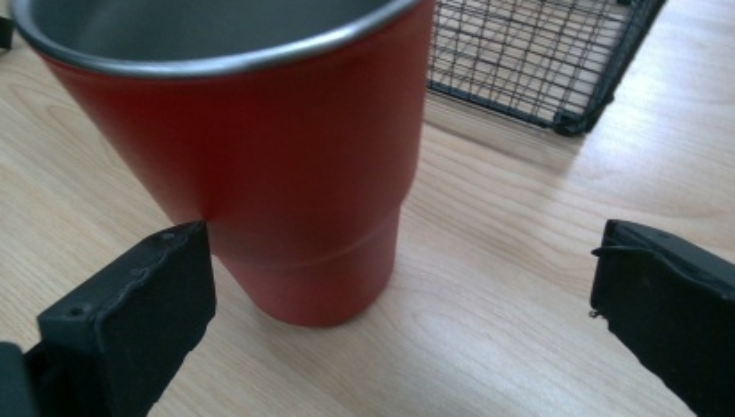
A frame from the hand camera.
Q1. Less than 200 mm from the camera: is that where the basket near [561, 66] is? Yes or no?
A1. No.

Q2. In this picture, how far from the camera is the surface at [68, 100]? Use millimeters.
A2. 270 mm.

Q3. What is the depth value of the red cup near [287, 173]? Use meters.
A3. 0.081 m.

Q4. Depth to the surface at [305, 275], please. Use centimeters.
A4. 12.3 cm.

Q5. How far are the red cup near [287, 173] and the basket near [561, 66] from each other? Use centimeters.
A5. 25.9 cm.

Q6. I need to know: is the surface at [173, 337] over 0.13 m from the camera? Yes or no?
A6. No.

